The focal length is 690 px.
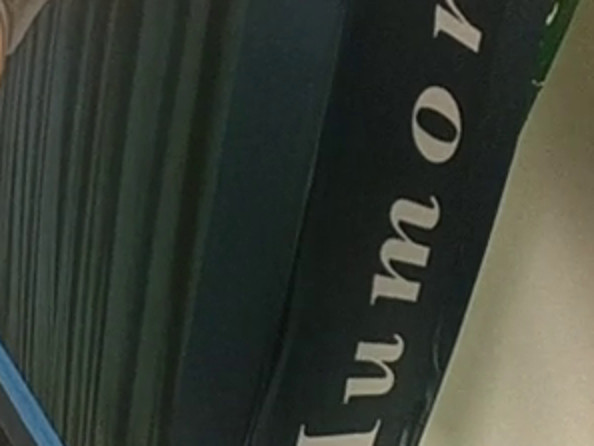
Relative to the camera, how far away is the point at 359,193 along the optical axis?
0.080 m

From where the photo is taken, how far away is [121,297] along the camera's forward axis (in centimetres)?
10.6

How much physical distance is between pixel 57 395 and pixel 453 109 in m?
0.098

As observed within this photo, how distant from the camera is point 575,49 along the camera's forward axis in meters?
0.133

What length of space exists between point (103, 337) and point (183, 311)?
0.097ft

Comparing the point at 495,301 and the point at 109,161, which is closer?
the point at 109,161

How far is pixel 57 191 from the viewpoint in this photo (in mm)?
125

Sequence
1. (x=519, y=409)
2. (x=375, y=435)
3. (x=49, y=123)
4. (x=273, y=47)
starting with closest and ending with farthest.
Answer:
(x=273, y=47), (x=375, y=435), (x=49, y=123), (x=519, y=409)

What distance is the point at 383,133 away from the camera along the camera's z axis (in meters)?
0.079

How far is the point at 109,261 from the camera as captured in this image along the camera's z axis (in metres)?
0.109

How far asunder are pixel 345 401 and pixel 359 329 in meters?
0.011

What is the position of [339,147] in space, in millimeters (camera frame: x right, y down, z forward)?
(5, -8, 77)

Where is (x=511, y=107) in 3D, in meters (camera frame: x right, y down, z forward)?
(0.029, -0.015, 0.088)

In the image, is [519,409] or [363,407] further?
[519,409]

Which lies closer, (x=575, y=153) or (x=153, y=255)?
(x=153, y=255)

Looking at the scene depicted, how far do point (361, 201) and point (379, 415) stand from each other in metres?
0.034

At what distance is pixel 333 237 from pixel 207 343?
2.3cm

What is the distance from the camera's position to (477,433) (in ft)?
0.516

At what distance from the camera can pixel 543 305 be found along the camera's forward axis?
14.3 cm

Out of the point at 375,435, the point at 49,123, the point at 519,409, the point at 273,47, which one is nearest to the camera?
the point at 273,47

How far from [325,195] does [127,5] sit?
47 mm

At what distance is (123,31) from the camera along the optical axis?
101 millimetres

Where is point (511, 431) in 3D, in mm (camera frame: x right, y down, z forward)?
(50, 48, 149)
